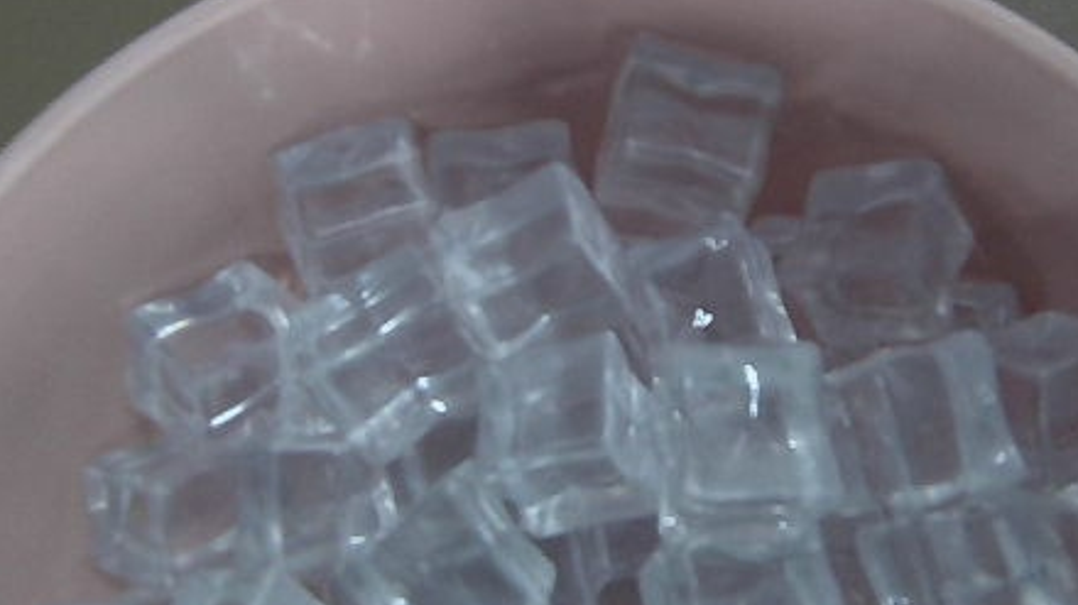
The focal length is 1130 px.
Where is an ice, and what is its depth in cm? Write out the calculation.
Location: (689, 128)
Edges: (663, 235), (708, 54)
Size in the image = √((708 - 663)² + (235 - 54)²) = 187 px
Physical size ≈ 2.9 cm
Distance = focal length · physical size / size in the image = 1130 · 2.9 / 187 = 17.5 cm
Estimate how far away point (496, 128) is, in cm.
19.0
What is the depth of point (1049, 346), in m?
0.172
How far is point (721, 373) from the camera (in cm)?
16.4
